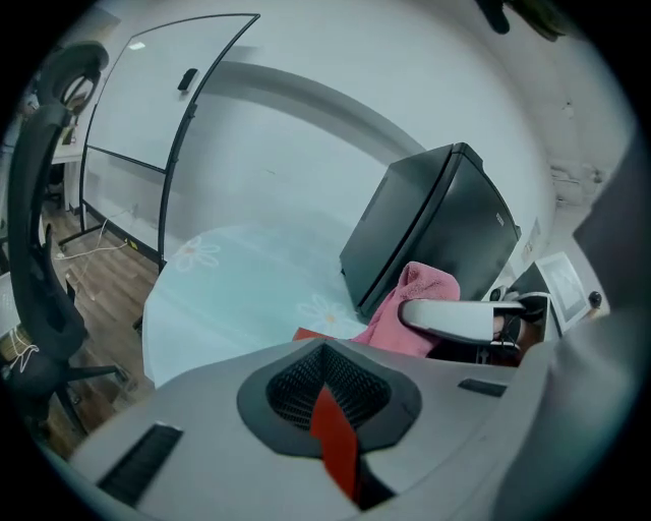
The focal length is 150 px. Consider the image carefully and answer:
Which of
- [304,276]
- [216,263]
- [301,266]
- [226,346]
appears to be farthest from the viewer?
[301,266]

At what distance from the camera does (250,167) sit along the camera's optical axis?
70.8 centimetres

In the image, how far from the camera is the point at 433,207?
10.16 inches

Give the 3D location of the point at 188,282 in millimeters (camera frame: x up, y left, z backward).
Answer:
(-40, 247, -222)

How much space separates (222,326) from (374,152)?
97.2 centimetres

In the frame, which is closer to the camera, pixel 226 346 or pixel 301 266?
pixel 226 346

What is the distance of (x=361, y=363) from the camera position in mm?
70

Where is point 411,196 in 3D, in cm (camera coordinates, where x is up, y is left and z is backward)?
(15.5, -21.0, -32.9)

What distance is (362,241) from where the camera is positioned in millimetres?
508

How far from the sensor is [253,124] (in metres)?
0.61

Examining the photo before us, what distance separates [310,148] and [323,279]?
0.69 metres

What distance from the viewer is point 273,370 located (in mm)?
61

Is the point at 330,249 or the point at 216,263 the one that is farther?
the point at 330,249

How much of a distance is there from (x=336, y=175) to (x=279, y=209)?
36.2cm

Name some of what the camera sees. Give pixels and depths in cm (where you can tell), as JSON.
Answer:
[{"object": "cloth", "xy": [388, 324], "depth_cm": 11.8}, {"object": "book", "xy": [307, 335]}]

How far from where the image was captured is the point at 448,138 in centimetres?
57.4

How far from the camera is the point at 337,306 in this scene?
1.254 ft

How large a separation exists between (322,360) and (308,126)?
950 mm
